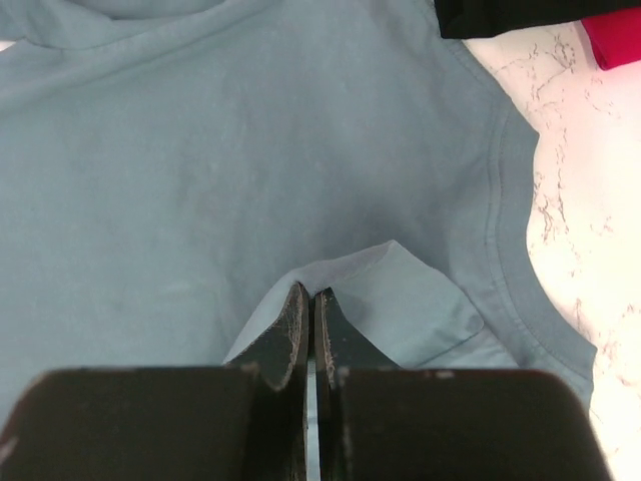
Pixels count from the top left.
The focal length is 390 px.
Input: Give me the direct distance from the surface at <61, 341> to the surface at <357, 97>.
A. 46.9 cm B. 28.4 cm
Output: B.
Input: Please tell me the depth of the surface at <432, 216> as seen from the camera.
A. 25.7 cm B. 12.8 cm
Output: A.
Input: Guess how far the surface at <256, 105> is from the lens.
A. 91.1 cm B. 49.1 cm C. 26.5 cm D. 169.1 cm
Output: C.
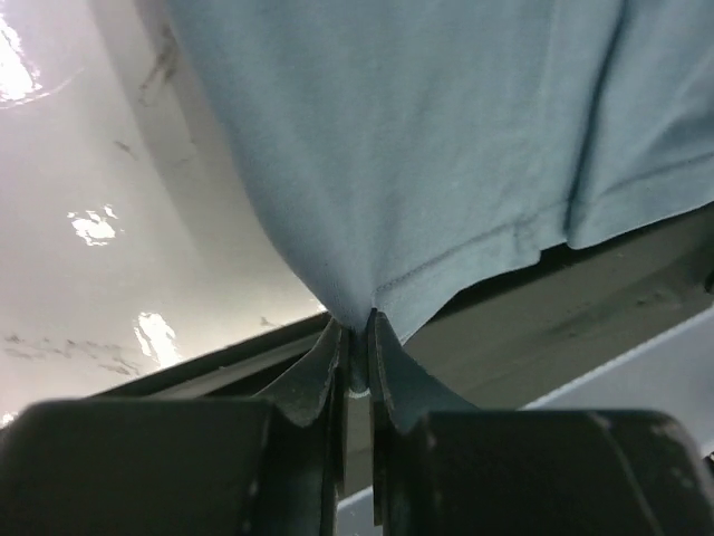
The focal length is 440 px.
Input: Give me the direct distance from the surface at <623, 285> to the surface at <544, 54>.
A. 27.9 cm B. 17.9 cm
Output: B.
Input: Please tell me the depth of the surface at <219, 373> as seen from the camera.
A. 63.9 cm B. 17.0 cm C. 41.1 cm D. 26.5 cm
Output: B.
Input: Guess how far the surface at <272, 267> is from the lens.
A. 15.5 cm B. 7.6 cm
Output: A.
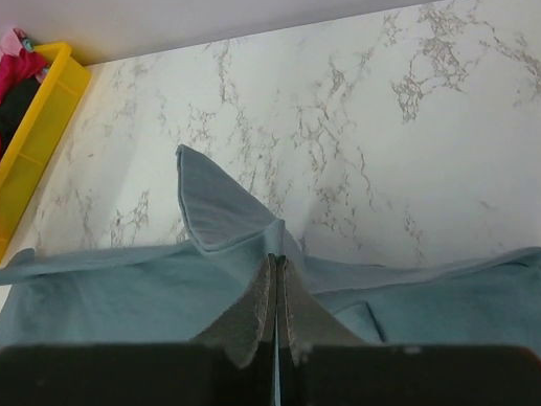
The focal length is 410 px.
Input: Give me the direct distance from the surface at <315, 111> to the surface at <434, 60>.
A. 2.7 cm B. 7.4 cm C. 4.4 cm D. 12.2 cm
Output: D.
Input: Please tell me the depth of the surface at <45, 190> as seen from the camera.
A. 61.9 cm B. 90.4 cm
Output: A.
Input: Guess how far the surface at <12, 319> is from the lens.
A. 78.3 cm B. 166.4 cm C. 114.2 cm D. 53.7 cm
Output: D.
